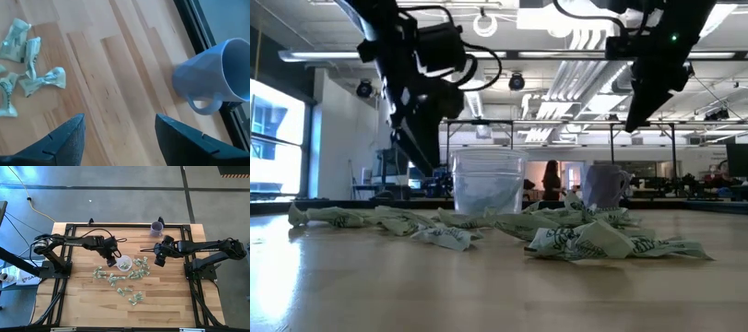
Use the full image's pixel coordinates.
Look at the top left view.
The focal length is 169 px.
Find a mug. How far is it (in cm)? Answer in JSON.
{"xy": [221, 74], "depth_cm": 21.2}
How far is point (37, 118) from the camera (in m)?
0.220
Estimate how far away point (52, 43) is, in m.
0.239
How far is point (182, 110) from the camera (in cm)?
30.3
